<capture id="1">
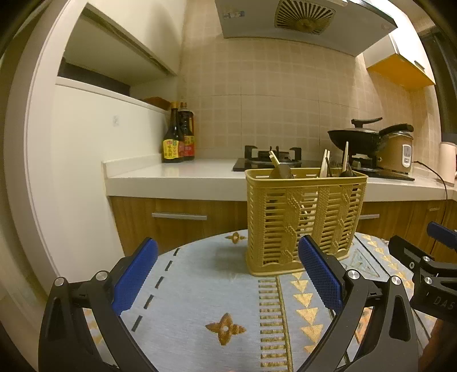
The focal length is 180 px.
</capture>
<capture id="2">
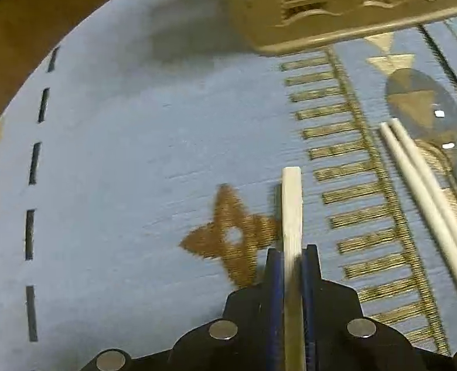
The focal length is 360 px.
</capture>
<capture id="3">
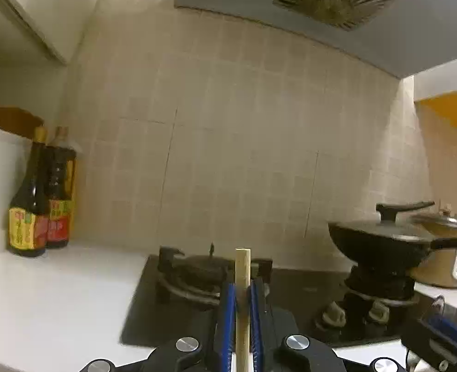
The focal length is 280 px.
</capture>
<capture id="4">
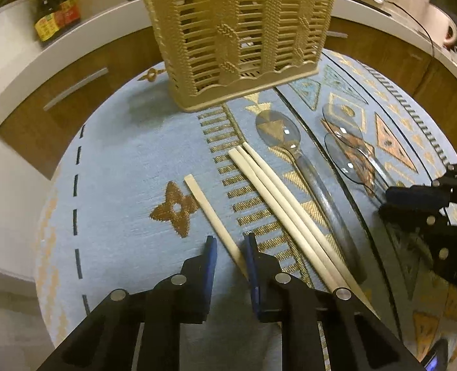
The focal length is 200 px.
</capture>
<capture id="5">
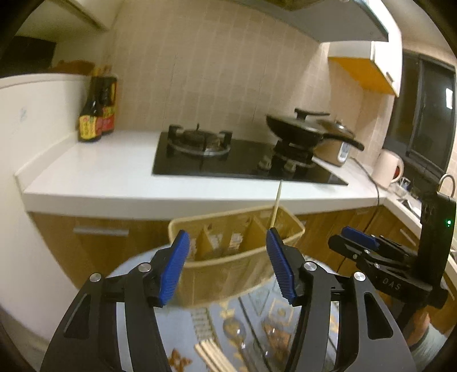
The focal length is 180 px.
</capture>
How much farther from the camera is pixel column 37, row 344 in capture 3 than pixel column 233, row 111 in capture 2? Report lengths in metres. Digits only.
0.050

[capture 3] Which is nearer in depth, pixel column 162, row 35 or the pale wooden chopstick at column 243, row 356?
pale wooden chopstick at column 243, row 356

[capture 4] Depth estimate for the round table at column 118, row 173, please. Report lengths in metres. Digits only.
0.161

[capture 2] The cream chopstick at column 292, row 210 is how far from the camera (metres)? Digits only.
0.142

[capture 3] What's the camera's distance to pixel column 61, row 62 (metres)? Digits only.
0.677

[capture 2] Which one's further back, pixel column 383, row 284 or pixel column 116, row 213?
pixel column 116, row 213

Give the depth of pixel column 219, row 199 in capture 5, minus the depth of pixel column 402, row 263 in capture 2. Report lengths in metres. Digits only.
0.212

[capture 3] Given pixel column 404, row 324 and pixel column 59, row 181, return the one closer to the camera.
pixel column 404, row 324

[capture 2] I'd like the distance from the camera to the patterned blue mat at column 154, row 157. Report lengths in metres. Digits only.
0.168

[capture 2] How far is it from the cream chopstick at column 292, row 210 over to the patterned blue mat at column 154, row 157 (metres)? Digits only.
0.070

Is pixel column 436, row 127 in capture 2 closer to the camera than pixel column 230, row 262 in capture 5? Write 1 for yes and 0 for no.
1

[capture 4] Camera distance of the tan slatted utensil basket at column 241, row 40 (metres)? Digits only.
0.136

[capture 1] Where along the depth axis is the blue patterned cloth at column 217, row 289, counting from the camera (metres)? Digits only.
0.214

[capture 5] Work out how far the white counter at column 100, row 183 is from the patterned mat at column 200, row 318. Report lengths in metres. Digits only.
0.314

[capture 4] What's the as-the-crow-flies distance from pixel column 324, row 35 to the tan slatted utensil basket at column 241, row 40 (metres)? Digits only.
0.114

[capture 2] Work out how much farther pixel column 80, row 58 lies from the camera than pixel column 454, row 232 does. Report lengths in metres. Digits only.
0.085

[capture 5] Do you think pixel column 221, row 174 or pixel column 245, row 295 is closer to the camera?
pixel column 245, row 295

